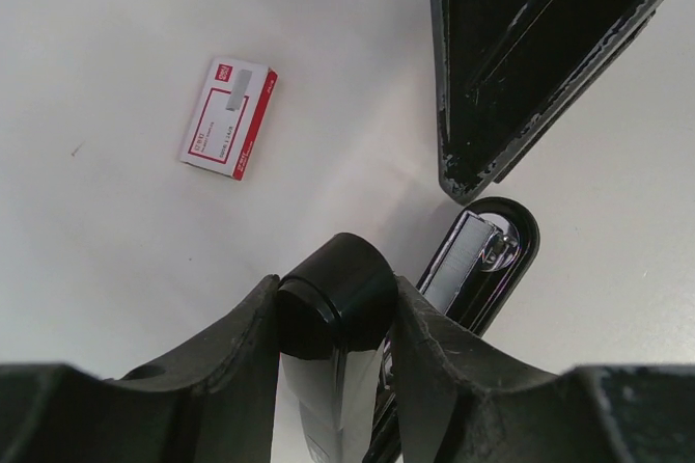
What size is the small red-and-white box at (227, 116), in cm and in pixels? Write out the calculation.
Physical size ≈ 6.7 cm
Endpoints: (209, 169), (246, 63)
Size in the image = √((246 − 209)² + (169 − 63)²) = 112 px
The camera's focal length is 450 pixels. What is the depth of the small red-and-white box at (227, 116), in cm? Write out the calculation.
Depth = focal length × physical size / size in the image = 450 × 6.7 / 112 = 26.9 cm
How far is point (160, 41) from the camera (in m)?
0.293
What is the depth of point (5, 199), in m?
0.306
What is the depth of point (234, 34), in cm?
28.2
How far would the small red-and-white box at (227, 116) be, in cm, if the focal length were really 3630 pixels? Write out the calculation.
Depth = focal length × physical size / size in the image = 3630 × 6.7 / 112 = 217.2 cm
